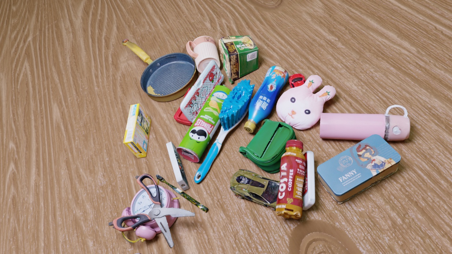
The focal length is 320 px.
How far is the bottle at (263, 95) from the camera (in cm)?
91.7
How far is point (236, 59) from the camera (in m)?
0.97
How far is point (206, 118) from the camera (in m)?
0.89
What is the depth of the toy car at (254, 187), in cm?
77.9
